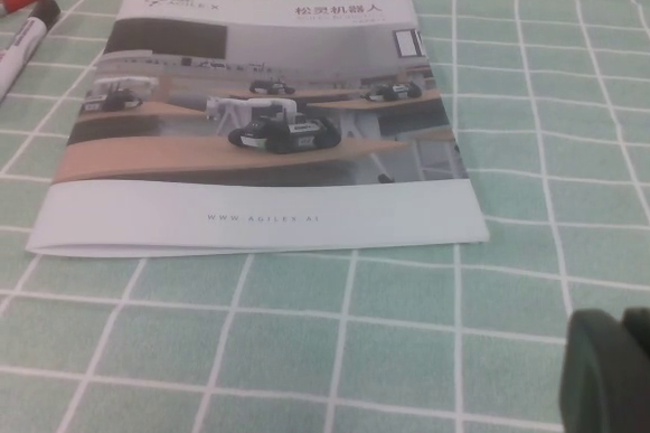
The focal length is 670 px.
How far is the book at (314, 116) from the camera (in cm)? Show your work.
Actual span ≈ 21.0 cm
Endpoints: (75, 124), (446, 113)
Span in pixels = sqrt((446 - 75)^2 + (124 - 113)^2) = 371 px
Depth = focal length * actual span / span in pixels = 670 * 21.0 / 371 = 37.9 cm
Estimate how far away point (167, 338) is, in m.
0.274
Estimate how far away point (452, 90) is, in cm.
42.7
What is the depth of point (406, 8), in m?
0.509
